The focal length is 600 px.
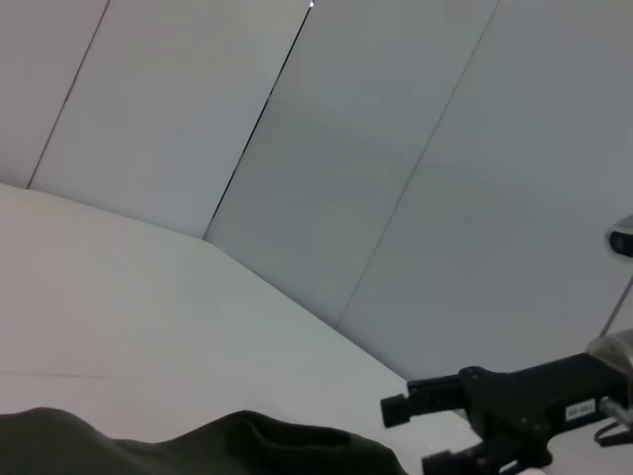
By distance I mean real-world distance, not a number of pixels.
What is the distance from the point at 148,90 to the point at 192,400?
0.688 meters

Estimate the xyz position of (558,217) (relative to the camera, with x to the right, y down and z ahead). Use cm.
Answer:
(36.0, -3.6, 88.0)

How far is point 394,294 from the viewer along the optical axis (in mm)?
1005

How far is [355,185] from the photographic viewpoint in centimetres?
108.7

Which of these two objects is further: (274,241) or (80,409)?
(274,241)

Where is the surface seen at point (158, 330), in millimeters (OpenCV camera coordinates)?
(-160, 93, 638)

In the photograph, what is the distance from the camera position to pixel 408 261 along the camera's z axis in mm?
1001

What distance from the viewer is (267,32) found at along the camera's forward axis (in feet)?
3.807

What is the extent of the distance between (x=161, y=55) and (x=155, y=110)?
9.4 centimetres

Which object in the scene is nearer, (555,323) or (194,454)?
(194,454)

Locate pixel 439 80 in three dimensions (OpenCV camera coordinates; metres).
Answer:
(0.219, -0.273, 1.025)

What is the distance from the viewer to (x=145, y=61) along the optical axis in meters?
1.024

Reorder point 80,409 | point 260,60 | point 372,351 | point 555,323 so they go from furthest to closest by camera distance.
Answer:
1. point 260,60
2. point 372,351
3. point 555,323
4. point 80,409

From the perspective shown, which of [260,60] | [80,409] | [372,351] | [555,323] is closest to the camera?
[80,409]

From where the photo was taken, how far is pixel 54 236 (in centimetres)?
79.5

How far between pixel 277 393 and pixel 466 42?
0.686 m

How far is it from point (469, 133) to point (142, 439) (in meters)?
0.744

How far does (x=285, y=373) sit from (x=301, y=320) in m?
0.298

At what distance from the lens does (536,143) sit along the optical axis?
916 millimetres

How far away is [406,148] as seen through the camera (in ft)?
3.413

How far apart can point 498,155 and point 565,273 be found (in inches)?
8.26

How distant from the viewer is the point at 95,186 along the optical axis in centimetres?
105.4

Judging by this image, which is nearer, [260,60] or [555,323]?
[555,323]
